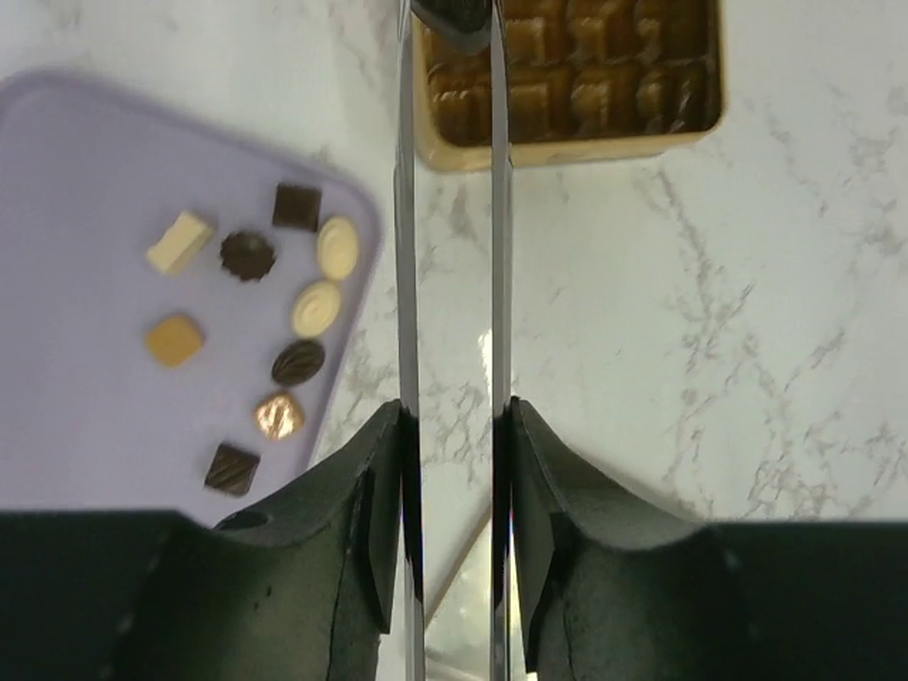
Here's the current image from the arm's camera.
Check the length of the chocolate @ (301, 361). The longest visible dimension of the chocolate @ (301, 361) is 34 millimetres.
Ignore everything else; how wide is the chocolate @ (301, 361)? The width across the chocolate @ (301, 361) works out to 23 millimetres.
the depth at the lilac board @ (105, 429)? The z-distance from the camera to the lilac board @ (105, 429) is 331 millimetres.
